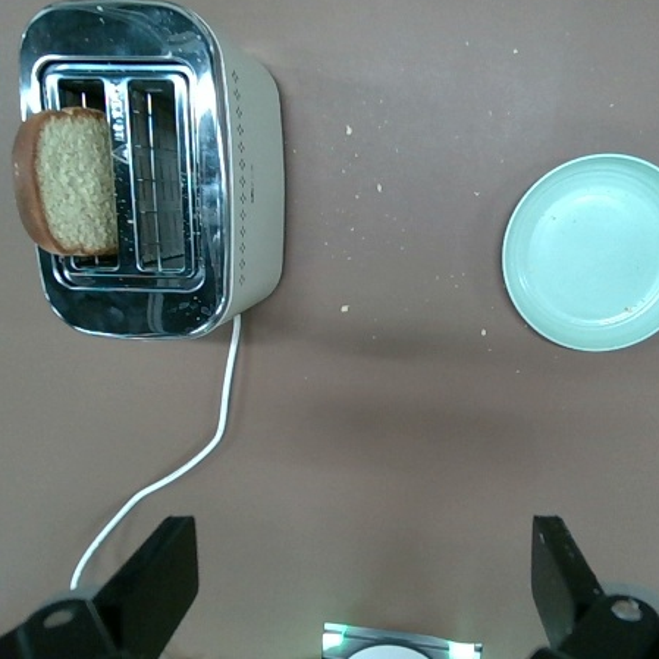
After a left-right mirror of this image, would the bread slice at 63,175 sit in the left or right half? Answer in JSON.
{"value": "right"}

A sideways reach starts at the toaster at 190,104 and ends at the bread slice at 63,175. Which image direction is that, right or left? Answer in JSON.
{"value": "left"}

